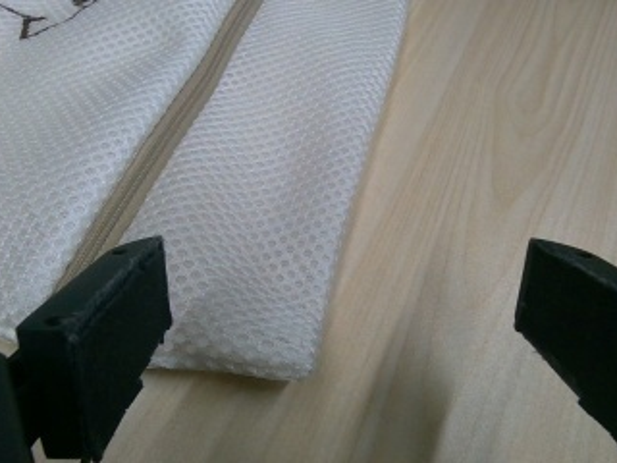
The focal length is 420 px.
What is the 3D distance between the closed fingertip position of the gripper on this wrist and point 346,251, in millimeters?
25

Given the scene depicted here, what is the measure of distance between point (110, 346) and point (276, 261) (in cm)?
7.0

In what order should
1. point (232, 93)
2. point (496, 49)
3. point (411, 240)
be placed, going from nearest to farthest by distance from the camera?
1. point (411, 240)
2. point (232, 93)
3. point (496, 49)

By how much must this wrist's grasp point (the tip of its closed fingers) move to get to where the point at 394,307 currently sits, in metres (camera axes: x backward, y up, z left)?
(-0.016, -0.017, -0.017)

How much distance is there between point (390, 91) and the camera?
0.176m

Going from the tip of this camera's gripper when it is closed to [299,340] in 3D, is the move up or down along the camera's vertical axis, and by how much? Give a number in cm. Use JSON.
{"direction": "down", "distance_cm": 2.5}

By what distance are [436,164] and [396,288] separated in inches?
2.15

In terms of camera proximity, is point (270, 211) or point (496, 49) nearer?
point (270, 211)

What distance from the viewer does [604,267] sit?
0.076 metres

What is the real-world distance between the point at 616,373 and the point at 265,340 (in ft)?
0.271

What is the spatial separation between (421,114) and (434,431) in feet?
0.386

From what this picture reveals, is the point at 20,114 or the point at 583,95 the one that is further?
the point at 583,95

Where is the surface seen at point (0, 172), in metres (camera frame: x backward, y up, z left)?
(-0.144, 0.021, 0.108)

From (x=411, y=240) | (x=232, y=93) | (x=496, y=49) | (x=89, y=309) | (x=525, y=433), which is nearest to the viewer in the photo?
(x=89, y=309)

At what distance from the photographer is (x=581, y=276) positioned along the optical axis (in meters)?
0.075

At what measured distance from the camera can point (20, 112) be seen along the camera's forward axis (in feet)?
0.518

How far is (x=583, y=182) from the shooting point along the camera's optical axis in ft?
0.522

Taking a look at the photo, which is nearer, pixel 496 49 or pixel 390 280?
pixel 390 280

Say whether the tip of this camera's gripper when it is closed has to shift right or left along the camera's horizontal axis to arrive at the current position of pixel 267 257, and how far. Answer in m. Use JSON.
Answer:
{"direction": "left", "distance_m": 0.023}

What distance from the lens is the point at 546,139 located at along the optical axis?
16.9cm

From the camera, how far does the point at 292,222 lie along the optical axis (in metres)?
0.141

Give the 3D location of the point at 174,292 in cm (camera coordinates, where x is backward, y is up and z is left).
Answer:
(-12.6, -1.8, 4.1)

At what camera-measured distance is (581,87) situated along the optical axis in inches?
7.33

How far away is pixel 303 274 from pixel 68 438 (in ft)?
0.263

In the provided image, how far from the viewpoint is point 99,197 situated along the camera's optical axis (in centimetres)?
14.1

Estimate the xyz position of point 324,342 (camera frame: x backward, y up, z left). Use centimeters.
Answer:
(-12.2, -3.2, -0.5)

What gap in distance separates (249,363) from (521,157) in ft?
0.421
